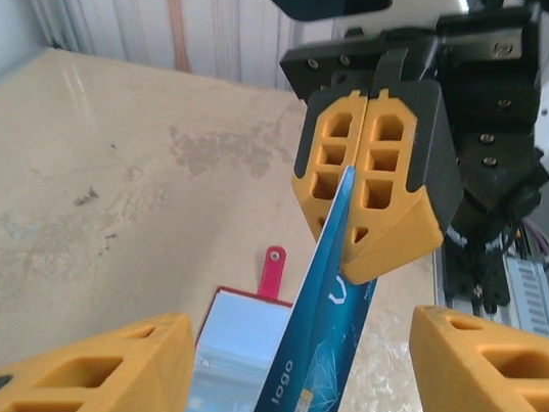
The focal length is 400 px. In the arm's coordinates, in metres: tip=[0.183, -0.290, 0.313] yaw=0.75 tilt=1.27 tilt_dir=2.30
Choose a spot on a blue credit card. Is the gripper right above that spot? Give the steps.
Blue credit card: pixel (302, 392)
Spot straight below the gripper: (290, 376)
Offset right in the image ≈ 0.004 m
Offset up in the image ≈ -0.001 m
Image right, in the arm's axes = (cos(yaw), sin(yaw)) = (cos(0.75), sin(0.75)) = (0.732, 0.682)
Image up, in the arm's axes = (-sin(yaw), cos(yaw)) = (-0.682, 0.732)
Move = offset right · image right + offset up · image up = 0.004 · (0.732, 0.682) + (-0.001) · (-0.682, 0.732) = (0.004, 0.002) m
Target = tip + move = (0.183, -0.290) + (0.004, 0.002) = (0.187, -0.288) m
Length of the move = √(0.004² + 0.002²) = 0.004 m
Lined up (within 0.02 m)? 0.004 < 0.02, so yes
